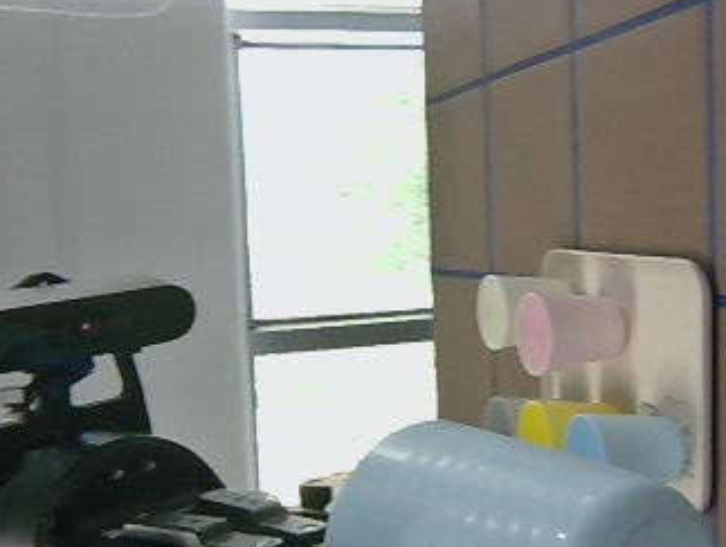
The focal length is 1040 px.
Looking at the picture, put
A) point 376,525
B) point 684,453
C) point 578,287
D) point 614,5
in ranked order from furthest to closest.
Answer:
point 578,287 > point 614,5 > point 684,453 > point 376,525

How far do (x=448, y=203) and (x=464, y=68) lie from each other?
0.191m

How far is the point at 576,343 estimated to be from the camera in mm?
926

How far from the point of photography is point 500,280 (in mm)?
1070

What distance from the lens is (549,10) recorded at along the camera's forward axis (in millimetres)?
1071

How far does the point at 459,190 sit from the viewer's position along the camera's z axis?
137.1 centimetres

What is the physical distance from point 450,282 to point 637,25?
57.9cm

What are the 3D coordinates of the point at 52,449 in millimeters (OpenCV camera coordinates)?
(-104, 59, 359)

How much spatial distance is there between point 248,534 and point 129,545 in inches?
1.44

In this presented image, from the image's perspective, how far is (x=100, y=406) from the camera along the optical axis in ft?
1.228

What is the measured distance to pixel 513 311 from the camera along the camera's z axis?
1036mm

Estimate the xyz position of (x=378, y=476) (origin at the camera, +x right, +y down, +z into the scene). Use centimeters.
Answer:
(0.4, 5.4, 27.7)

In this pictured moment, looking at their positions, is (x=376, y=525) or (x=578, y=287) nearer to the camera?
(x=376, y=525)

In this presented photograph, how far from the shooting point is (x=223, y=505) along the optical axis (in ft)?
1.066

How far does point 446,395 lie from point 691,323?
66.6 cm

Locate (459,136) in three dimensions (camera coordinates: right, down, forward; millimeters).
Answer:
(127, -179, 1358)

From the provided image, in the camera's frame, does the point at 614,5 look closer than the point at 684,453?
No

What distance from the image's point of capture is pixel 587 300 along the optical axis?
0.949 meters

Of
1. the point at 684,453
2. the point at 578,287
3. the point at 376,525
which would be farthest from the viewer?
the point at 578,287

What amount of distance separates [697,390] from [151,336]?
571mm

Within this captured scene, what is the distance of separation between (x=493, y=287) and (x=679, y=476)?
0.986 ft

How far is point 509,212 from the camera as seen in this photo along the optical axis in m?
1.209
